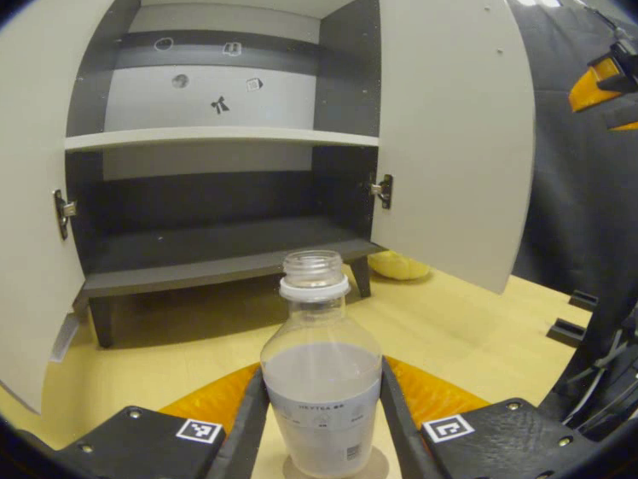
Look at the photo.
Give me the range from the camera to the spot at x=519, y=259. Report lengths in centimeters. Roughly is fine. Looks like 103 centimeters.
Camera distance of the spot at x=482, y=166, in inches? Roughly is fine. Approximately 11 inches.
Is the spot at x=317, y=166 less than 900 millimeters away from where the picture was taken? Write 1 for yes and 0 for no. 1
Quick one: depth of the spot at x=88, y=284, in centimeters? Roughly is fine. Roughly 27 centimeters from the viewpoint.
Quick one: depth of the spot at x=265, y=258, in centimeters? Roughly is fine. 41 centimeters.
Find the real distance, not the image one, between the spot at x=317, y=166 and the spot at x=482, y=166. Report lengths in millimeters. 419 millimeters
